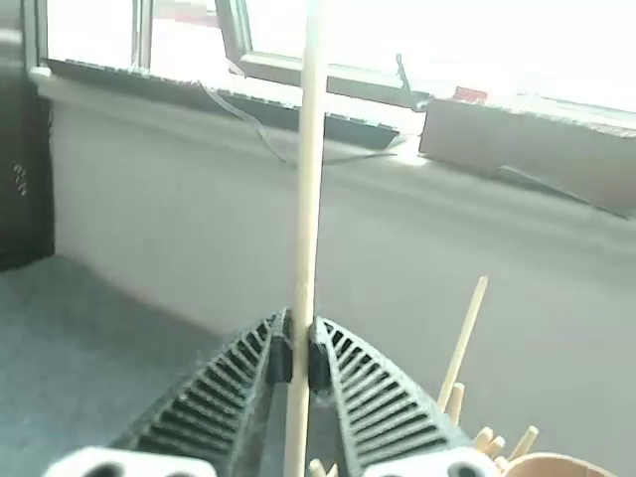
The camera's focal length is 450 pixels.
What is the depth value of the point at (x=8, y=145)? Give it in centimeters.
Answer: 60.1
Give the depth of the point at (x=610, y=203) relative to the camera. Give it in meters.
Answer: 0.328
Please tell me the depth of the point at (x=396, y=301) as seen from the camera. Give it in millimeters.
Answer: 454
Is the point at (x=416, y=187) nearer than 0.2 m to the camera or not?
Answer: No
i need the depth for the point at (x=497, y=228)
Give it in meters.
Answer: 0.385
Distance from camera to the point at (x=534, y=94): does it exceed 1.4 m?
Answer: No
